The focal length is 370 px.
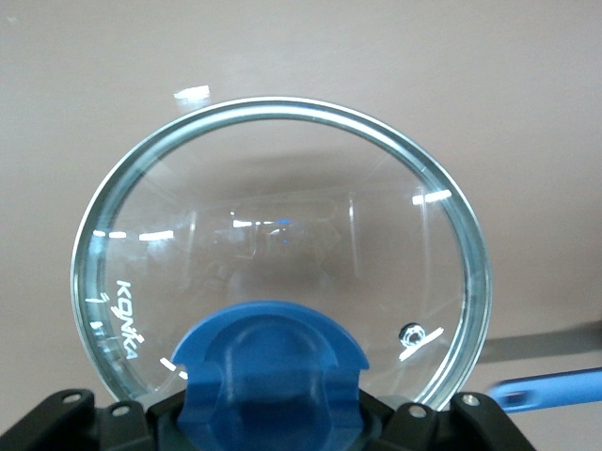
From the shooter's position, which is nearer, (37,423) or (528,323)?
(37,423)

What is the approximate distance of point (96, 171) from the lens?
1.103 feet

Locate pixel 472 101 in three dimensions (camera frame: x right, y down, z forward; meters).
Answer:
(0.154, -0.118, 0.331)

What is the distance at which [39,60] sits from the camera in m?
0.311

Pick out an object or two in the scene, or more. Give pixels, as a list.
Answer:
- glass lid [281,255]

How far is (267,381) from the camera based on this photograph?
121 millimetres

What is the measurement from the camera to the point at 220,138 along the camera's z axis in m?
0.330

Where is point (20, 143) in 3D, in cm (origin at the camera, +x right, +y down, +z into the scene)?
(-25.8, -7.9, 32.8)

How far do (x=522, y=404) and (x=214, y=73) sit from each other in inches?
15.20

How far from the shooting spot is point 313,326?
0.417 feet

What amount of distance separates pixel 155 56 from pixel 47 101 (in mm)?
105

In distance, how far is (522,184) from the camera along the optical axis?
35.3 cm

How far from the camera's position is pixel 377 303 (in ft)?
1.189

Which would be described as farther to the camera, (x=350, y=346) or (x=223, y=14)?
(x=223, y=14)

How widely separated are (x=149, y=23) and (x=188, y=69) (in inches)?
1.85

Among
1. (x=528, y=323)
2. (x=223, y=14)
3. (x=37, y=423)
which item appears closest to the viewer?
(x=37, y=423)

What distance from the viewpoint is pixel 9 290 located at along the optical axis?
36.5 centimetres
